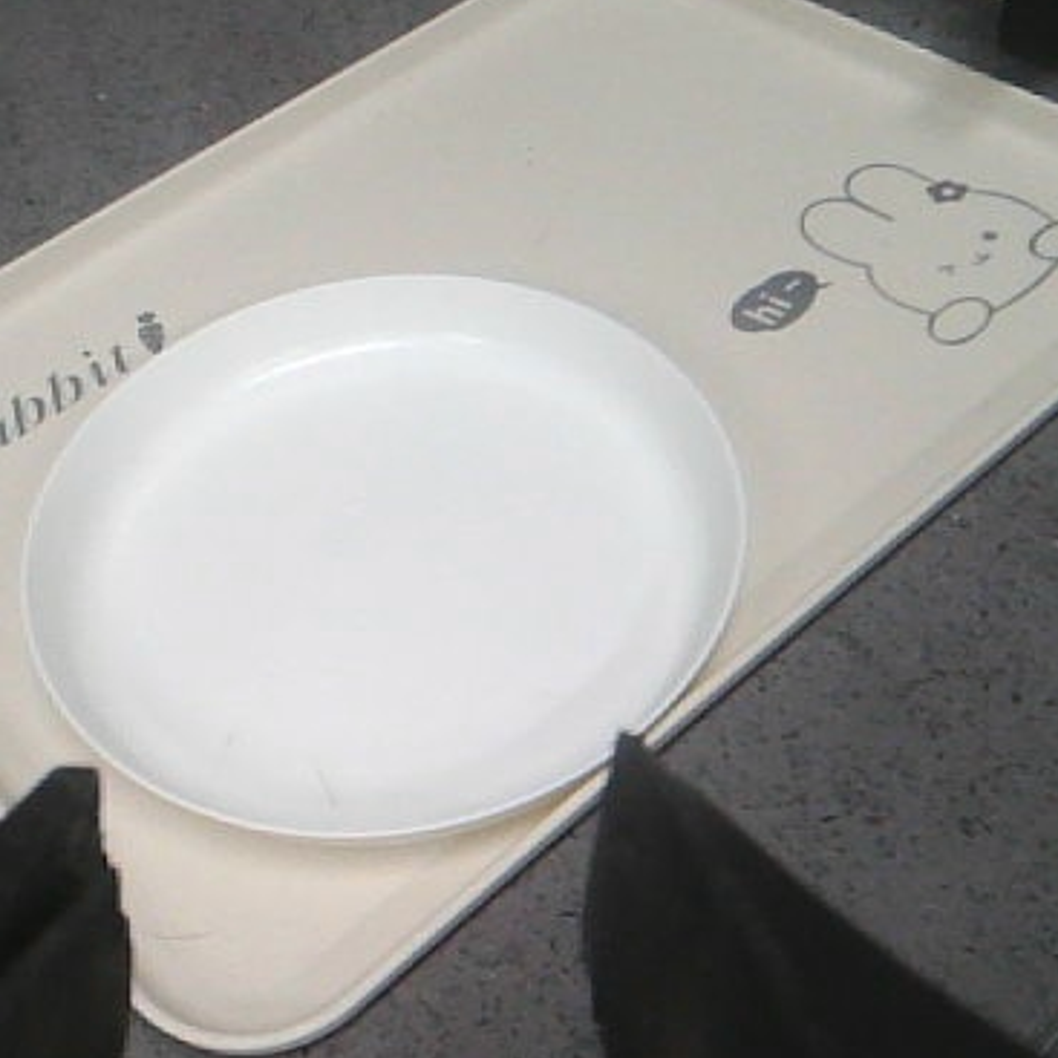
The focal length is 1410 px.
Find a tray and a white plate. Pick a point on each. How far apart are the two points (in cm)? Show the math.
Tray: pixel (889, 249), depth ≈ 42.5 cm
White plate: pixel (396, 543), depth ≈ 37.5 cm
Difference in the image plane ≈ 17.3 cm
Depth difference = 42.5 - 37.5 = 5.0 cm
Distance = √(difference in the image plane² + depth difference²) = √(17.3² + 5.0²) = 18.0 cm
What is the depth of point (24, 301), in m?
0.462
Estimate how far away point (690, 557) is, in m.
0.353
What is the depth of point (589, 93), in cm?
49.8
